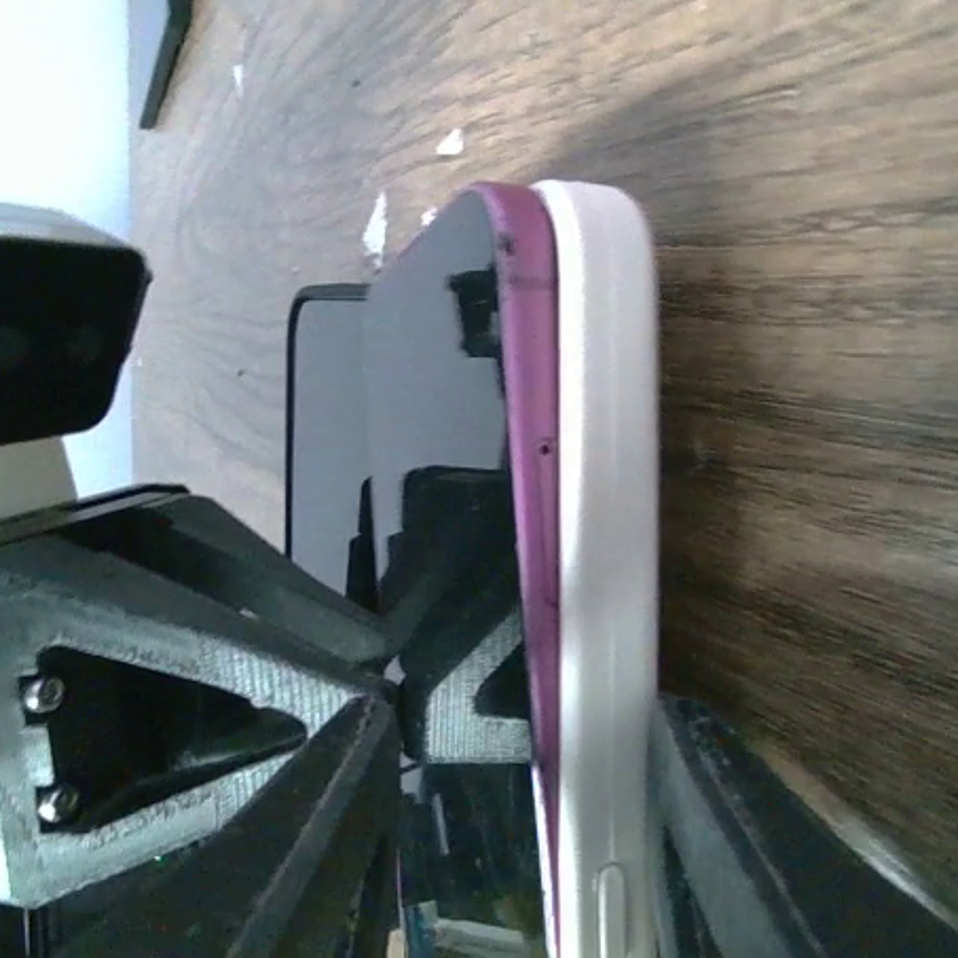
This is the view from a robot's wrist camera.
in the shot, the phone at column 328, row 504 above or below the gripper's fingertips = above
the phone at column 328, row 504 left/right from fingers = left 49 mm
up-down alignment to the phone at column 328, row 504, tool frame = down 30 mm
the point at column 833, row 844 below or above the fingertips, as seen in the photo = below
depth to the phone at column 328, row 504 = 210 mm
